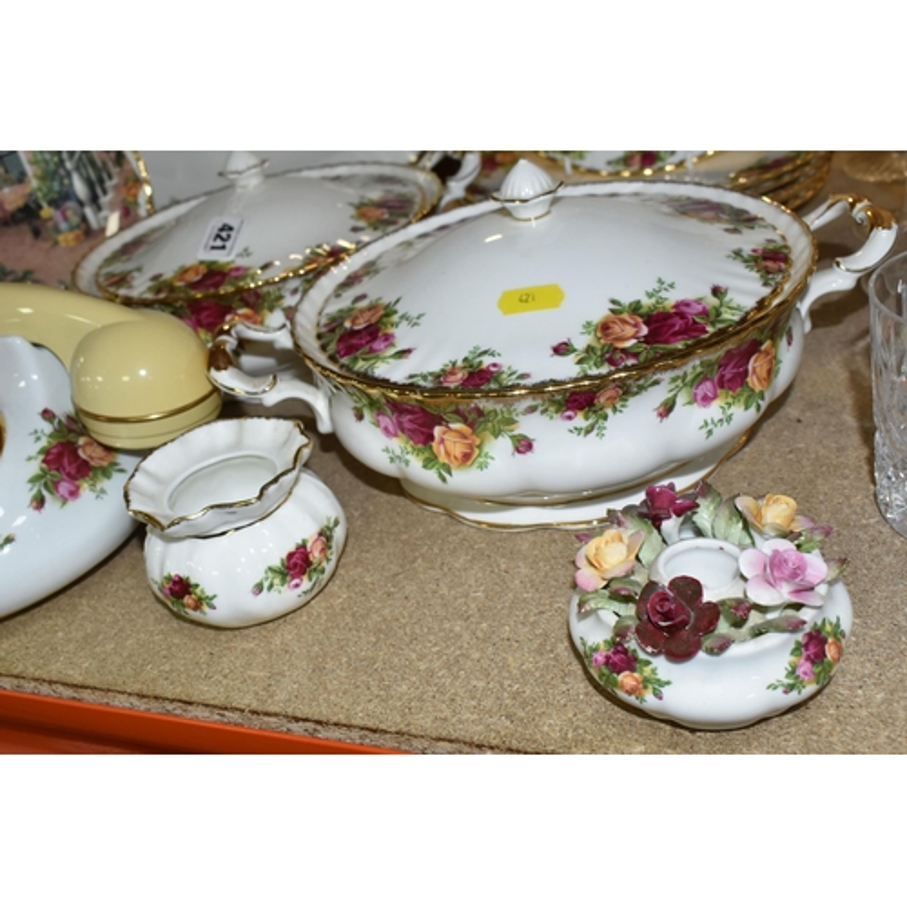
In actual size, not how it looks in the picture, is the tureen lid @ column 554, row 287 or the gold rimmed tureen @ column 559, row 341 bigger?
Answer:
gold rimmed tureen
Does the small ceramic jug @ column 236, row 521 fit in 4 cm of space side to side? Return a boolean.
Answer:
false
Let me know whether the porcelain floral posy ornament @ column 708, row 606 exceeds 4.3 cm in width. Return a boolean.
Answer:
true
